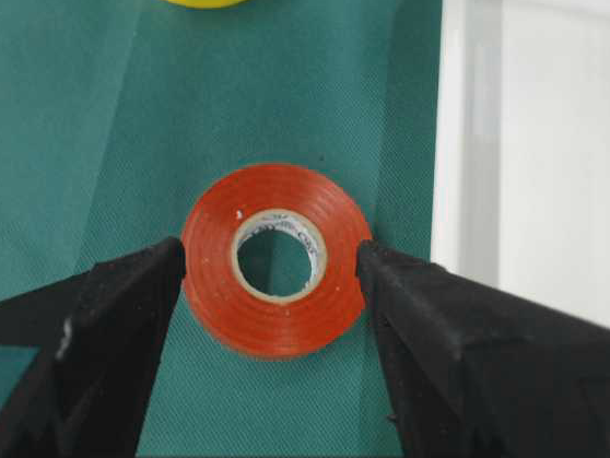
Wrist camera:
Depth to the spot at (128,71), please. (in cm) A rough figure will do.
Approximately 30 centimeters

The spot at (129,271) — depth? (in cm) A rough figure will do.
Approximately 12 centimeters

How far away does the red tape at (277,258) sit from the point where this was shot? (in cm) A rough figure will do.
Approximately 29 centimeters

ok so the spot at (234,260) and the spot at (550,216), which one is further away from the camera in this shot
The spot at (550,216)

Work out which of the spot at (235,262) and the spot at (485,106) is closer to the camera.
The spot at (235,262)

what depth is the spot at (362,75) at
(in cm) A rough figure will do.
Approximately 32 centimeters

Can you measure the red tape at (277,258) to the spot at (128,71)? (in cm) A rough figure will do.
Approximately 10 centimeters

